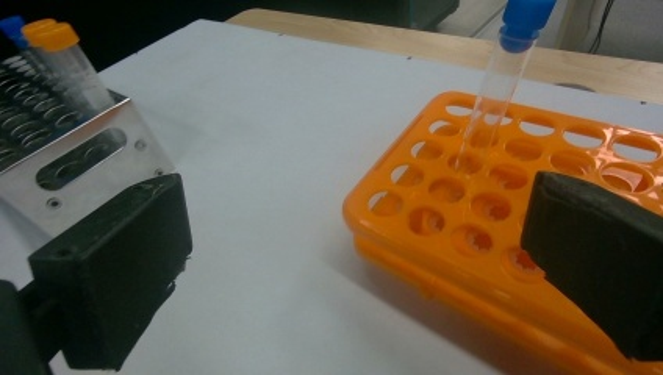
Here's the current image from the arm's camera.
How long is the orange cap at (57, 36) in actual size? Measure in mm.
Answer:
23 millimeters
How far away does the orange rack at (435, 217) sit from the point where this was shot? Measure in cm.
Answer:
16.6 centimeters
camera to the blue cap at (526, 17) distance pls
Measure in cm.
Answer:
12.2 centimeters
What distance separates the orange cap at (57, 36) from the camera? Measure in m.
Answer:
0.216 meters
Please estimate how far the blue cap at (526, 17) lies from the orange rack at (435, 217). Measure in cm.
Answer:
9.0 centimeters
